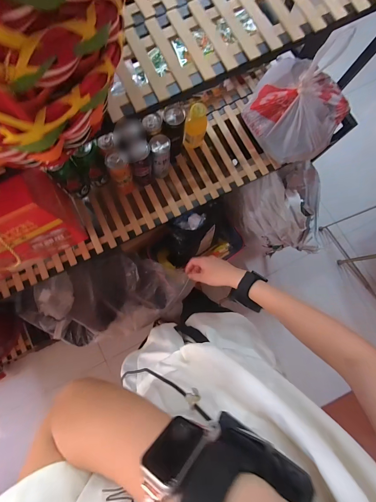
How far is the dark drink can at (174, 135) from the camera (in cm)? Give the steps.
Edge pixels: (174, 104), (173, 162)
True span ≈ 15.4 cm
Span in pixels = √((174 − 173)² + (162 − 104)²) = 58 px
Focal length ≈ 240 px
Depth = focal length × true span ÷ span in pixels = 240 × 15.4 ÷ 58 = 63.7 cm
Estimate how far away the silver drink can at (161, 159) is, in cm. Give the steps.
Edge pixels: (158, 134), (164, 177)
True span ≈ 11.7 cm
Span in pixels = √((164 − 158)² + (177 − 134)²) = 43 px
Depth = focal length × true span ÷ span in pixels = 240 × 11.7 ÷ 43 = 65.3 cm
